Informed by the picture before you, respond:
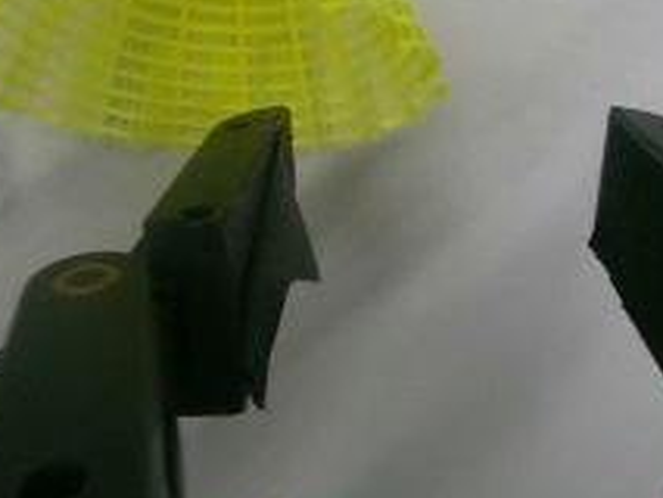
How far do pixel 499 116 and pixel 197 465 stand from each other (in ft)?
0.29

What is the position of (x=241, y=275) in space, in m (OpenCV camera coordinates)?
(-0.010, 0.003, 0.078)

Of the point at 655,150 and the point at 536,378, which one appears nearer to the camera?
the point at 655,150

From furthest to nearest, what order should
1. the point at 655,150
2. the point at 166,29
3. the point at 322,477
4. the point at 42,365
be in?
the point at 322,477 → the point at 166,29 → the point at 655,150 → the point at 42,365

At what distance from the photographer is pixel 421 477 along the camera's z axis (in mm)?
140

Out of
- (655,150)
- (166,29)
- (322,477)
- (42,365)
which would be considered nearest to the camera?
(42,365)

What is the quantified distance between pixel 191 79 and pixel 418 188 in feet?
0.15

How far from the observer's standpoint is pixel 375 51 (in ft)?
0.39

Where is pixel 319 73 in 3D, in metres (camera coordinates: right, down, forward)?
(-0.002, -0.032, 0.121)

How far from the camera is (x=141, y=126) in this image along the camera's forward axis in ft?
0.39

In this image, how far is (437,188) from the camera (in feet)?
0.43

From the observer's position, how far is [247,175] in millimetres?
83

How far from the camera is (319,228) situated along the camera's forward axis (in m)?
0.13

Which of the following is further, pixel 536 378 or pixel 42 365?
pixel 536 378

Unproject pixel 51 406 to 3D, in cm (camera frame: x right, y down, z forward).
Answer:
(-2.3, 1.3, 6.1)

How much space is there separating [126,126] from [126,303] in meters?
0.06

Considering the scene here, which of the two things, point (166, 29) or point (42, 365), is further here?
point (166, 29)

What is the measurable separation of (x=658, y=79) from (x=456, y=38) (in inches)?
1.77

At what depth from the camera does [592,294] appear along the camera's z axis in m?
0.14

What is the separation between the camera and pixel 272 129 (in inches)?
3.74

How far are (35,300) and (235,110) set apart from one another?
58mm

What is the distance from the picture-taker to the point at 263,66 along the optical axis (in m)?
0.12

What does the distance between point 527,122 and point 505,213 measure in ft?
0.06
